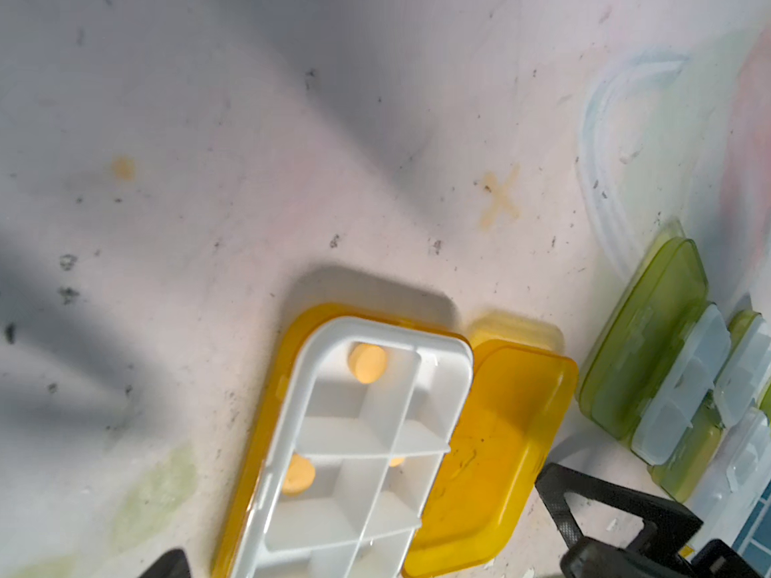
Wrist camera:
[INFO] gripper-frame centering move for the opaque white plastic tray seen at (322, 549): 2.1 centimeters to the left and 5.1 centimeters down
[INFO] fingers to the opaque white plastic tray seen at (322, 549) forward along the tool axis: 3.7 centimeters
